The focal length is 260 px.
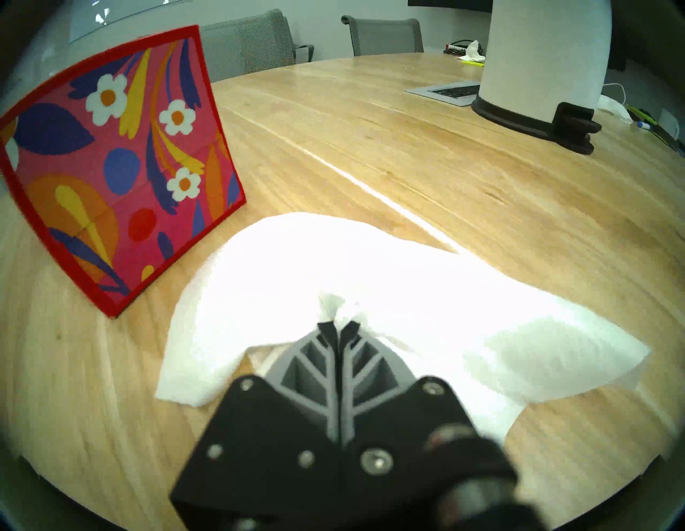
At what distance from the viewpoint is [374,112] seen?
33.8 centimetres

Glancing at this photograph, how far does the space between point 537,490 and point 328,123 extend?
0.36 m

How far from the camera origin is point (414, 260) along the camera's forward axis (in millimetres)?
142

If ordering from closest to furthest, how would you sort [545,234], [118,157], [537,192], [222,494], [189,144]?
[222,494]
[118,157]
[189,144]
[545,234]
[537,192]

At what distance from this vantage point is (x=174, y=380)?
10.4 centimetres

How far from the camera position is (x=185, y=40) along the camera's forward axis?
108 mm

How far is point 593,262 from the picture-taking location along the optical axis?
14.2 cm

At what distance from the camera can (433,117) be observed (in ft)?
1.06

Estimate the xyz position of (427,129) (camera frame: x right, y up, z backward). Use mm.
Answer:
(102, 158, -292)

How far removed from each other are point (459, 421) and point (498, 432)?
0.06m

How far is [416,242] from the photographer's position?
0.519 ft

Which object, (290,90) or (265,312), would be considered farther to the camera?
(290,90)

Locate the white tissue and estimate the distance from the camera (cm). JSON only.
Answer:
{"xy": [370, 266], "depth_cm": 13.8}

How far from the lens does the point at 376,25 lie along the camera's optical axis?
2.886 ft

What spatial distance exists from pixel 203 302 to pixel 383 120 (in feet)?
0.98

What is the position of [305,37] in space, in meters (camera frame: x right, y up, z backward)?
(-0.296, 1.891, -1.912)

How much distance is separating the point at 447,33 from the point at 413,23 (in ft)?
0.81

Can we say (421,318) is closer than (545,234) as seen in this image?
Yes
